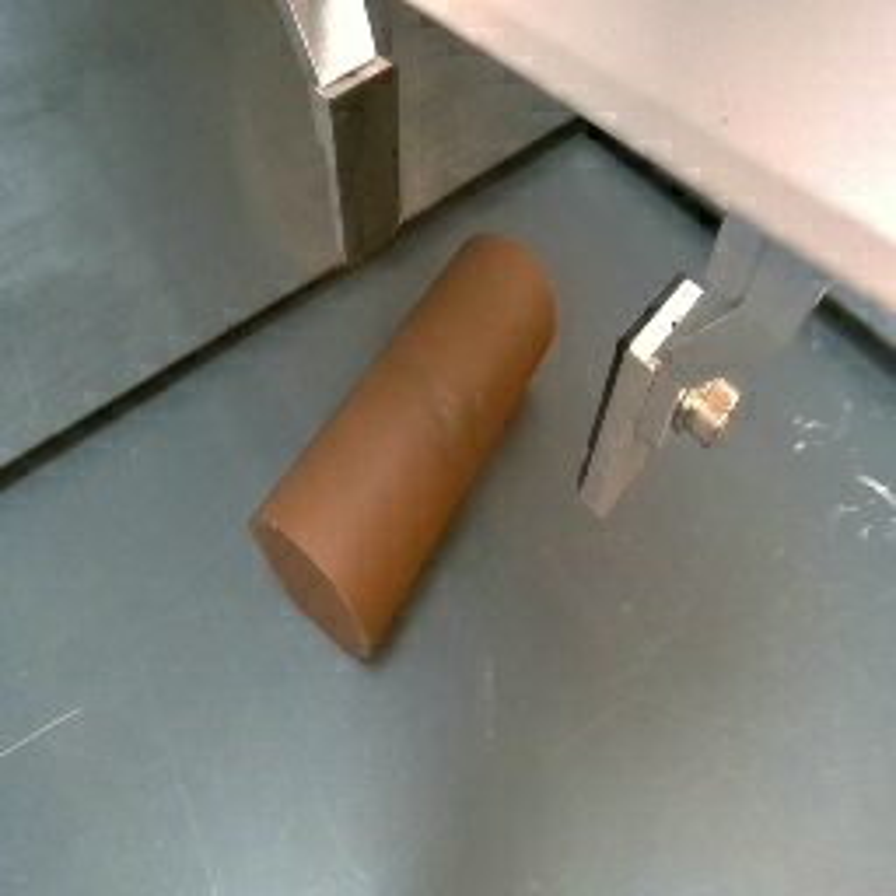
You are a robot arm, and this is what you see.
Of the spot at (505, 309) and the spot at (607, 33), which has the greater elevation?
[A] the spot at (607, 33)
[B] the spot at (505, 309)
[A] the spot at (607, 33)
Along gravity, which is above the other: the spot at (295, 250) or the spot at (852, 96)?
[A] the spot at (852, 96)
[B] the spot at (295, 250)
[A] the spot at (852, 96)
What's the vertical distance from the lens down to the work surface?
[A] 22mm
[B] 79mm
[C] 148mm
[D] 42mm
[C] 148mm
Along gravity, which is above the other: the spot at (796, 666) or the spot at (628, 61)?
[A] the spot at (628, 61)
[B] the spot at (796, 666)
[A] the spot at (628, 61)
